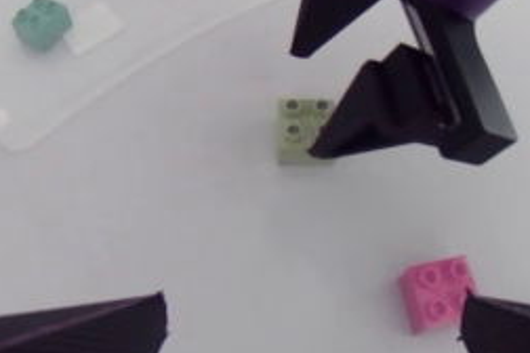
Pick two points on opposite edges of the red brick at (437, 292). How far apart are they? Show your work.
Physical size ~ 3.1 cm
Opposite edges: (431, 262), (445, 326)
Apparent size = sqrt((445 - 431)**2 + (326 - 262)**2) = 66 px
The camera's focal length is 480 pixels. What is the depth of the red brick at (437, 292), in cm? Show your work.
Distance from the camera = focal length * physical size / apparent size = 480 * 3.1 / 66 = 22.5 cm
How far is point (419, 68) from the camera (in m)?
0.17
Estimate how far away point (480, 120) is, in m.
0.15
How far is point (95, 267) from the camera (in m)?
0.22
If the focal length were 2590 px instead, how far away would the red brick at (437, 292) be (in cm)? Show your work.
Distance from the camera = focal length * physical size / apparent size = 2590 * 3.1 / 66 = 121.7 cm
